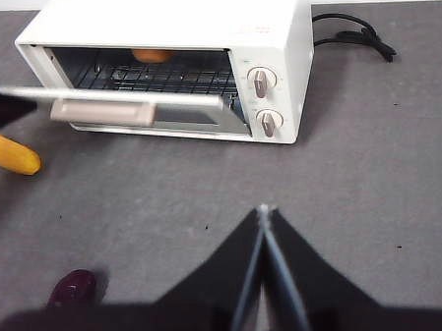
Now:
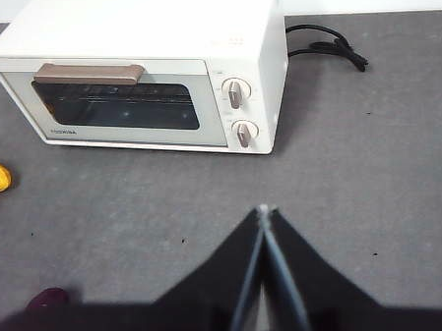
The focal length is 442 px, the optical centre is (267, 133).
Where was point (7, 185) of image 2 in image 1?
[37, 168]
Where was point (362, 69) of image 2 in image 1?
[390, 59]
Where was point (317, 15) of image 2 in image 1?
[344, 3]
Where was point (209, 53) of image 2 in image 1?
[235, 42]
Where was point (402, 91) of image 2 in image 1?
[430, 83]
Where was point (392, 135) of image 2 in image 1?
[419, 127]
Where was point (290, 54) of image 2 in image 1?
[316, 43]
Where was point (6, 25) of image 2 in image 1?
[37, 12]
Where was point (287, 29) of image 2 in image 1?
[314, 18]
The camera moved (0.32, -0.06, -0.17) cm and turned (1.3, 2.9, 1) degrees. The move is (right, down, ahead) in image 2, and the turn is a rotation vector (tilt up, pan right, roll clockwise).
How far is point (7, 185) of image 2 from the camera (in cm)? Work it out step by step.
Match in image 1: (37, 168)
Lens distortion: small
Corrected for the turn = (37, 168) rotated by (-1.3, -2.9, -1) degrees = (8, 184)
Shift in x = 8 - 7 = 1 px, too small to triangulate
Depth by eye ≈ 65.1 cm
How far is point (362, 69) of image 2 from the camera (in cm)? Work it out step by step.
Match in image 1: (390, 59)
Lens distortion: small
Corrected for the turn = (390, 59) rotated by (-1.3, -2.9, -1) degrees = (365, 68)
Shift in x = 365 - 362 = 3 px, too small to triangulate
Depth by eye ≈ 77.9 cm
